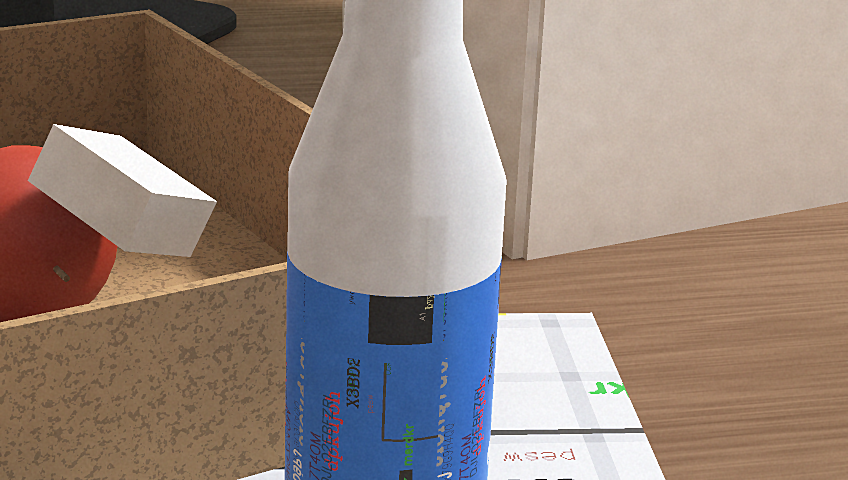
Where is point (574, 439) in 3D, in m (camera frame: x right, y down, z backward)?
(0.054, 0.072, -0.623)

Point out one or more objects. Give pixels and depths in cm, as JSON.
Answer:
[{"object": "block", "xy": [121, 192], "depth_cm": 60.9}]

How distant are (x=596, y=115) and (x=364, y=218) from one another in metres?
0.33

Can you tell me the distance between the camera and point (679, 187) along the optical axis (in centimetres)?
79.7

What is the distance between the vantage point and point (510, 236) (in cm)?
76.8

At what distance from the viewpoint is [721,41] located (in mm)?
776

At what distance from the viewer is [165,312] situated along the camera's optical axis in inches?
21.60

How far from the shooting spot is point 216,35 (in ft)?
3.46

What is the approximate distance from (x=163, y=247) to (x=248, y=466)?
89 millimetres

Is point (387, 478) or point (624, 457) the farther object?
point (624, 457)

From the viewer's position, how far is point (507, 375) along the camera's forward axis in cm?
66.7

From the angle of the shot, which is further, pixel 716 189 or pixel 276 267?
pixel 716 189

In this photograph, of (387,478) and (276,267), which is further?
(276,267)

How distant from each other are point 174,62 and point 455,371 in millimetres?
385

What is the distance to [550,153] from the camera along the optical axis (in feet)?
2.47

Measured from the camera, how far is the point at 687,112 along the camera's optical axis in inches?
30.80

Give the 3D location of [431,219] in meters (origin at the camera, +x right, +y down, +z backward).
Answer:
(0.002, -0.005, -0.450)
